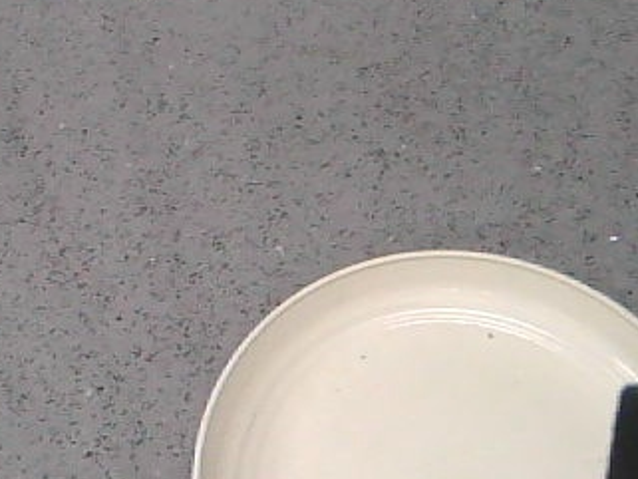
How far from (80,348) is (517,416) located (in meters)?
0.188

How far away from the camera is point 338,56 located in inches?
21.50

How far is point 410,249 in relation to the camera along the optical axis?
0.457 m

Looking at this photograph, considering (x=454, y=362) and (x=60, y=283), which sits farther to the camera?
(x=60, y=283)

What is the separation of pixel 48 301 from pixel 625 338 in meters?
0.250

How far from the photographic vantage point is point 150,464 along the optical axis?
39.6 cm

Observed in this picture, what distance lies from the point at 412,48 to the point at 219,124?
11.8cm

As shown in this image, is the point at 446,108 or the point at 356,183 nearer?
the point at 356,183

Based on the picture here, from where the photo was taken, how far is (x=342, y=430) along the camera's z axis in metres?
0.391

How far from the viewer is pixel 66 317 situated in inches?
17.43

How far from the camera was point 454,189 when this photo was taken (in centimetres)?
48.1

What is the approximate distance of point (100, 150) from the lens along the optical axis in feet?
1.667

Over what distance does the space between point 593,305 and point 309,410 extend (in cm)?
12.3

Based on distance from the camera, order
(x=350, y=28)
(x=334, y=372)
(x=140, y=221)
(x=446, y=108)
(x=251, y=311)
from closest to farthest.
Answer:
(x=334, y=372)
(x=251, y=311)
(x=140, y=221)
(x=446, y=108)
(x=350, y=28)

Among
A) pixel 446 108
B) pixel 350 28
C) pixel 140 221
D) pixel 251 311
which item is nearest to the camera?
pixel 251 311

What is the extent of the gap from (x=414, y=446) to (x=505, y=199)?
143 millimetres

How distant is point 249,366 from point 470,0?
11.18 inches

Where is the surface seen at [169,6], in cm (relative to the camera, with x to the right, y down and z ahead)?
(-8.8, -13.8, 57.9)

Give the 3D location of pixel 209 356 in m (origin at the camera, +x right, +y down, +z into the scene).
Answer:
(-0.047, 0.051, 0.426)

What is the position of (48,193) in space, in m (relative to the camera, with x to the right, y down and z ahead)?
(-0.135, -0.023, 0.490)

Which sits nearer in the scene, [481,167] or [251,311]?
[251,311]

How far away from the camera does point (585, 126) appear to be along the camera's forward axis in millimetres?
505

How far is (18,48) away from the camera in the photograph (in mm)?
561
